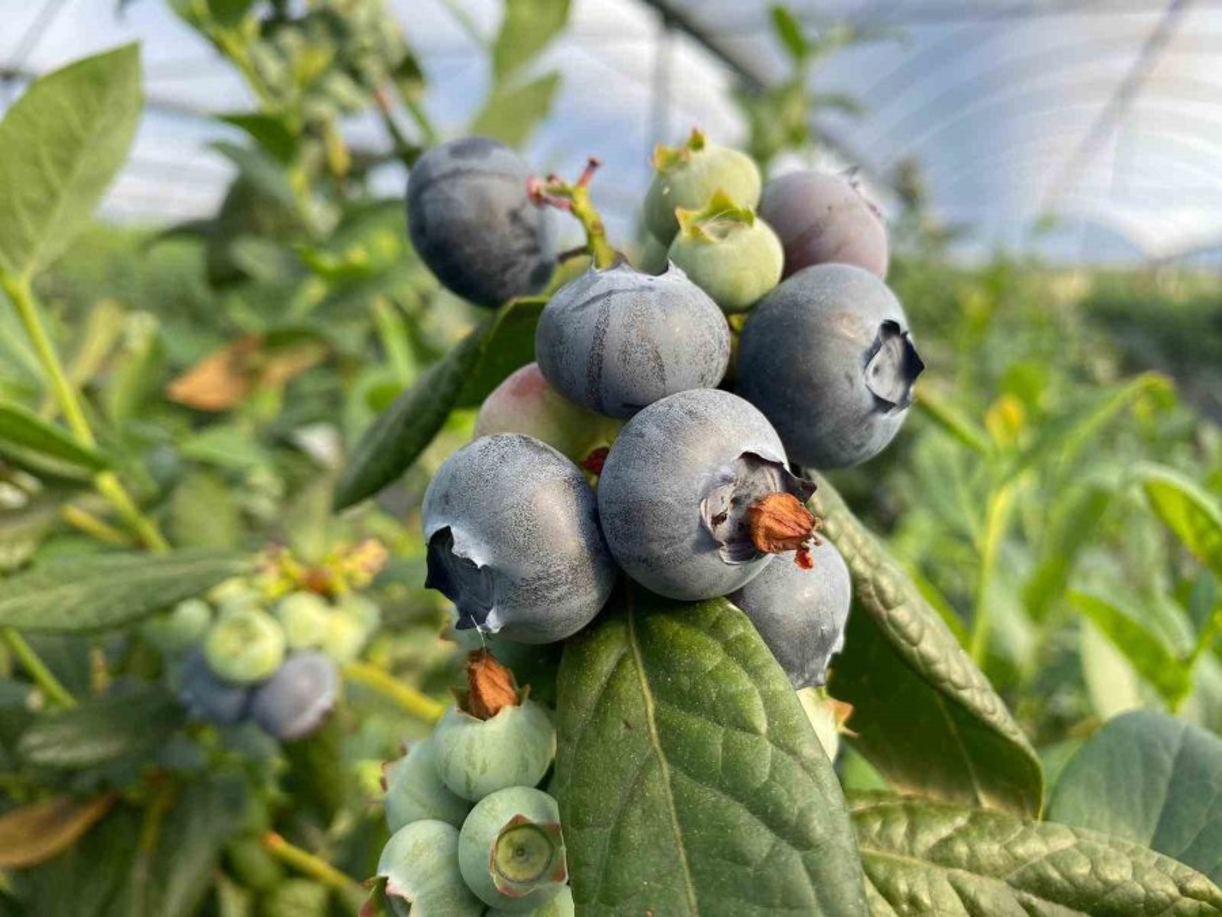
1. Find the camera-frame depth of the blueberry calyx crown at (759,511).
9.3 cm
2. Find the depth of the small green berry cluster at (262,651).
17.5 cm
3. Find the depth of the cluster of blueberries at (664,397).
10.1 cm
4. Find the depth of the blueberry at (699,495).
9.3 cm
